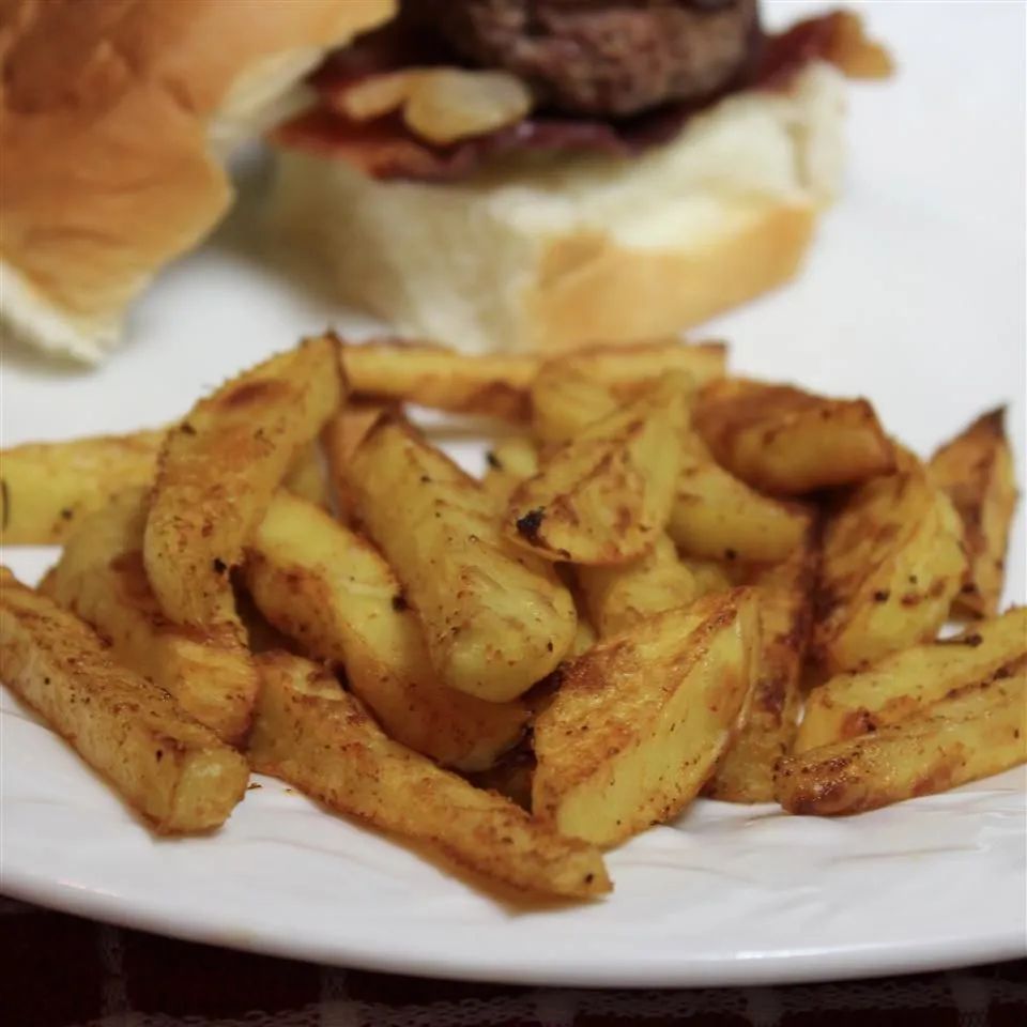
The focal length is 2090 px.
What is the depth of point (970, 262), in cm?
35.9
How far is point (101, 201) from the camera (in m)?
0.32
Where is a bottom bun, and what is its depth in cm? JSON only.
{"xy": [582, 227], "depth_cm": 34.2}
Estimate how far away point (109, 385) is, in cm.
31.9
